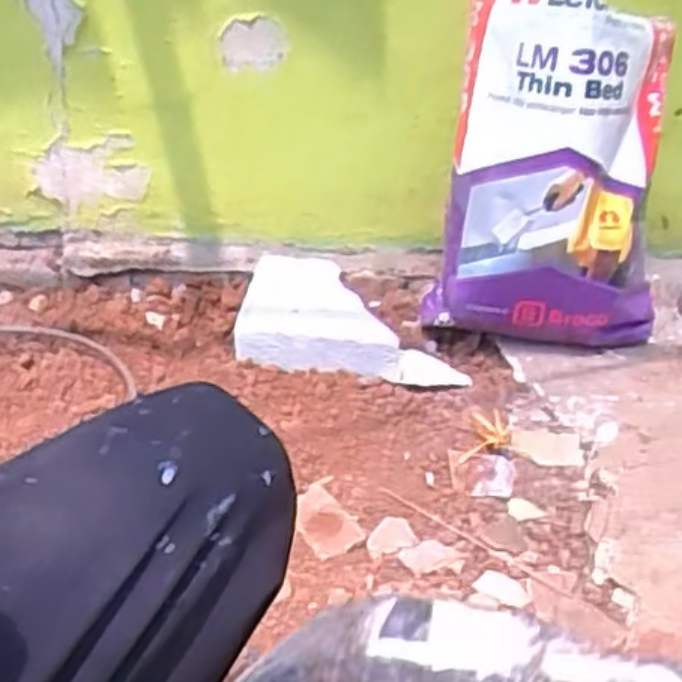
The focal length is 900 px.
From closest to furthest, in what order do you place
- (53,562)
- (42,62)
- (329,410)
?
(53,562) → (329,410) → (42,62)

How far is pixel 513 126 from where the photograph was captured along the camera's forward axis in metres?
1.161

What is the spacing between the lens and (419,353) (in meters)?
1.291

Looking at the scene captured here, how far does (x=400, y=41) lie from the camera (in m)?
1.314

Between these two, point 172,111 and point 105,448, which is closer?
point 105,448

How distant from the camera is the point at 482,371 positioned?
1.268m

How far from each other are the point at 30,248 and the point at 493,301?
2.598 feet

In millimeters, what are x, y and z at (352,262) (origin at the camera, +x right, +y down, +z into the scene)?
(19, -129, 1496)

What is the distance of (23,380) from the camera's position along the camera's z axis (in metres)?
1.270

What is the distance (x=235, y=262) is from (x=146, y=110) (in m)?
0.265

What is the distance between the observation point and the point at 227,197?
1.484m

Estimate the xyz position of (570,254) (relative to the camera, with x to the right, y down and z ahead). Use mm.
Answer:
(299, -112, 1167)

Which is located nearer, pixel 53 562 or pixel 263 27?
pixel 53 562

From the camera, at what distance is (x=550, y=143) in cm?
113.9

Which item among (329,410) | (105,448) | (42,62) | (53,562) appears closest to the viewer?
(53,562)

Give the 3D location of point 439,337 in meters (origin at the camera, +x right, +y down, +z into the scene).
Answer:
(0.147, -0.005, 1.339)

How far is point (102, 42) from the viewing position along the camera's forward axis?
1370 mm

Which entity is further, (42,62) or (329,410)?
(42,62)

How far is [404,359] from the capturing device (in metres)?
1.264

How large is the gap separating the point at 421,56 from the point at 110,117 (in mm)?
490

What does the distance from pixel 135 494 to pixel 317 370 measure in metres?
0.814

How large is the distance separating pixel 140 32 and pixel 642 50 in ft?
2.330

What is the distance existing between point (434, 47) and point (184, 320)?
22.20 inches
